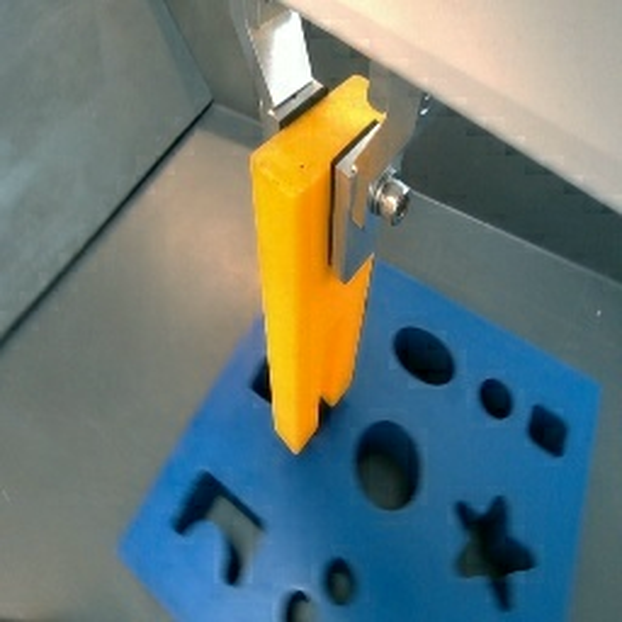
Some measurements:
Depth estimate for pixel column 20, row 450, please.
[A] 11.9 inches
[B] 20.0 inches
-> A
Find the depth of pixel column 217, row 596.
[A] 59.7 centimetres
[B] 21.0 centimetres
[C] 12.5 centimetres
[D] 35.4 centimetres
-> B
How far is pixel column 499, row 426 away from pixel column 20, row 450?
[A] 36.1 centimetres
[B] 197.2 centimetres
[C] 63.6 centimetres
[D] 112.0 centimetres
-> A
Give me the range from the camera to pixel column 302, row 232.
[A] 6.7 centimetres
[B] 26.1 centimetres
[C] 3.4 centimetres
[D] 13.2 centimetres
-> D
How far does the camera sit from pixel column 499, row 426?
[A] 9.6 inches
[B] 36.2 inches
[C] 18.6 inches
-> A
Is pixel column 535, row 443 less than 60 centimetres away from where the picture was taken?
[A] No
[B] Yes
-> B
